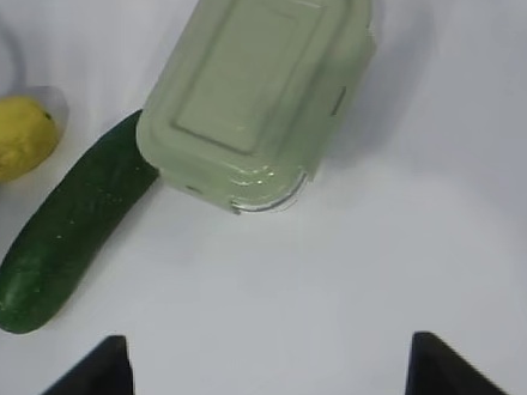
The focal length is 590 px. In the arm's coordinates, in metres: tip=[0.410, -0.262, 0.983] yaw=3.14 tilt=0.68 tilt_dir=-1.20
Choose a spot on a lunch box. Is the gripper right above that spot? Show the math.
Lunch box: at (258, 89)
Spot straight below the gripper: (368, 369)
Error right in the image: about -0.047 m
Error up in the image: about 0.146 m
Image right, in the arm's axes = (cos(yaw), sin(yaw)) = (cos(3.14), sin(3.14)) = (-1.000, 0.002)
Image up, in the arm's axes = (-sin(yaw), cos(yaw)) = (-0.002, -1.000)
Move = error right * image right + error up * image up = -0.047 * (-1.000, 0.002) + 0.146 * (-0.002, -1.000) = (0.047, -0.146) m
Target = tip + move = (0.410, -0.262) + (0.047, -0.146) = (0.457, -0.408) m
Distance to move = sqrt(0.047^2 + (-0.146)^2) = 0.153 m
Lined up (within 0.02 m)? 0.153 >= 0.02, so no
